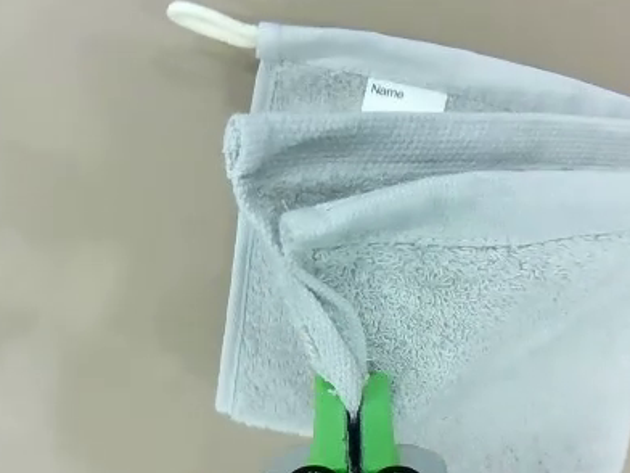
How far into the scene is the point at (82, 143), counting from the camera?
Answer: approximately 23.7 cm
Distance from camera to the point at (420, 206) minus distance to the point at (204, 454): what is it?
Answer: approximately -8.4 cm
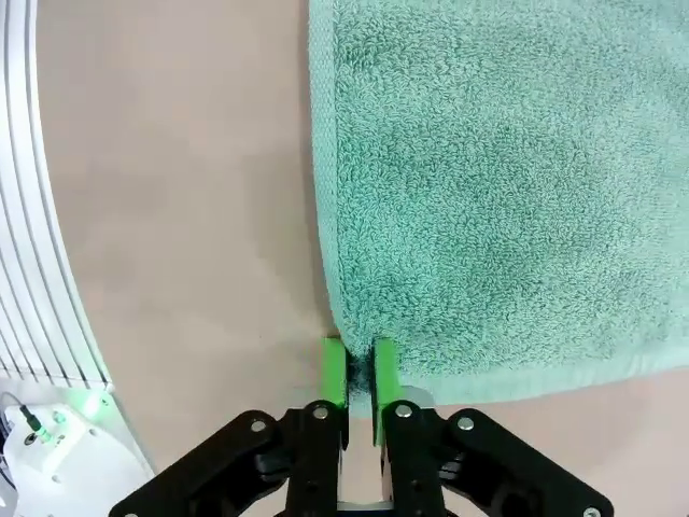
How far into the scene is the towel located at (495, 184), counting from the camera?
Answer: approximately 12.7 cm
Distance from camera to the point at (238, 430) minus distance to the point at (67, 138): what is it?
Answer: approximately -2.2 cm
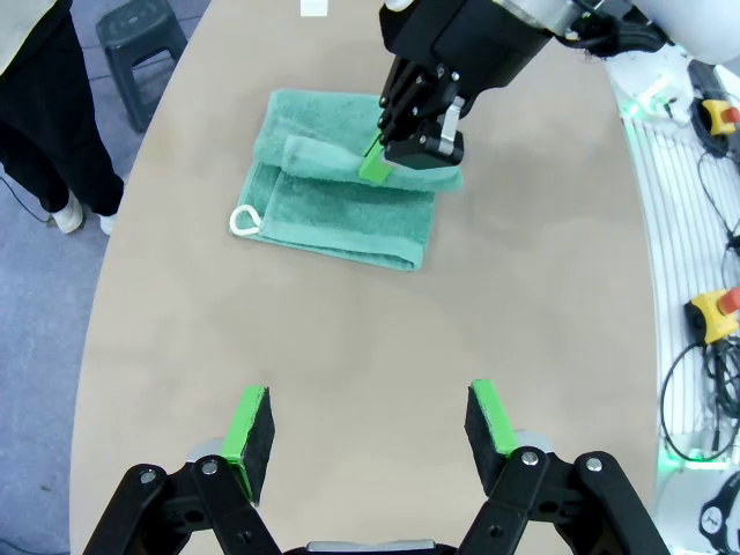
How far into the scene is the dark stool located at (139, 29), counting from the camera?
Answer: approximately 103.3 cm
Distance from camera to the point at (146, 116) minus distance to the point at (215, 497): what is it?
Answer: approximately 128.0 cm
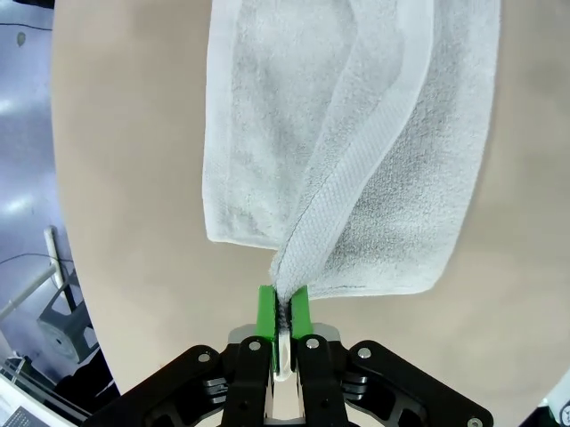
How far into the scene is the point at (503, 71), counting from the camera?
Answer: approximately 16.0 cm
